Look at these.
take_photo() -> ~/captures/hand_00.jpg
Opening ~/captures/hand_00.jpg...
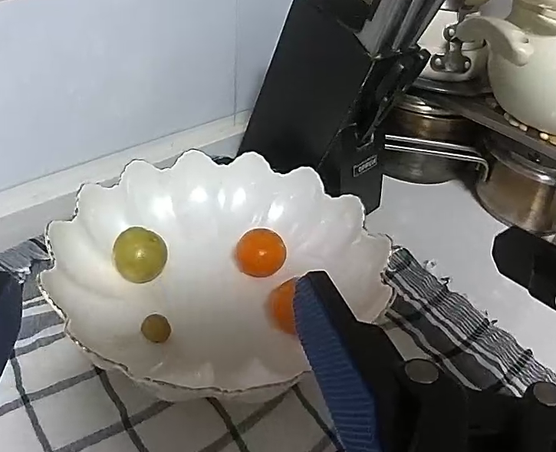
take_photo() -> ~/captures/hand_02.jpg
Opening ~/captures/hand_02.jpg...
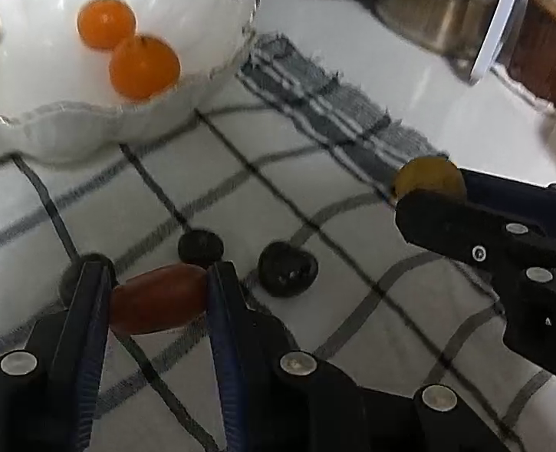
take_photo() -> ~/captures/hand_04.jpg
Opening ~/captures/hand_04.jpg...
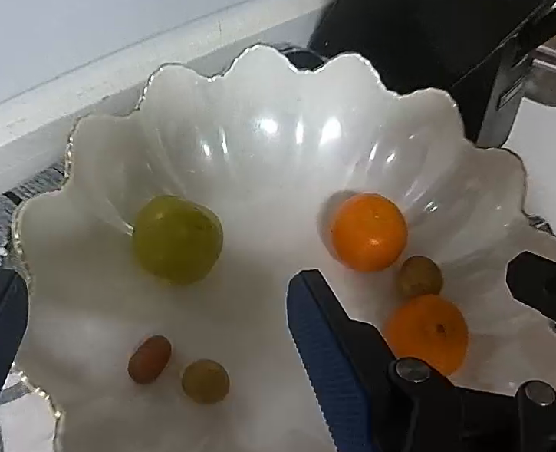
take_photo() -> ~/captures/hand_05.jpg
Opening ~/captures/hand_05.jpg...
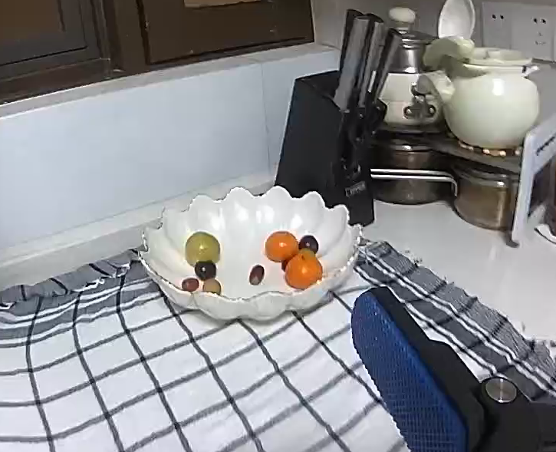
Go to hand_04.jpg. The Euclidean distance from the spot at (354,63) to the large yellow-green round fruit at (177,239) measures 0.159 m.
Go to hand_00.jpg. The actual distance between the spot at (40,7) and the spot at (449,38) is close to 0.444 m.
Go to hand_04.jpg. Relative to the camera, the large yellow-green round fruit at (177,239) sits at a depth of 0.232 m.
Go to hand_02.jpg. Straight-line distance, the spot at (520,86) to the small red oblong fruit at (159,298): 0.500 m.
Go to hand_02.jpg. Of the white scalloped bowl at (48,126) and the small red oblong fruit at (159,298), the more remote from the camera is the white scalloped bowl.
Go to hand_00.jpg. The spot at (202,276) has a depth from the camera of 0.427 m.
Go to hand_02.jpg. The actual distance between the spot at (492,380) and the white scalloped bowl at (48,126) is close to 0.258 m.
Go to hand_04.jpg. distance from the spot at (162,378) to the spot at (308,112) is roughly 0.182 m
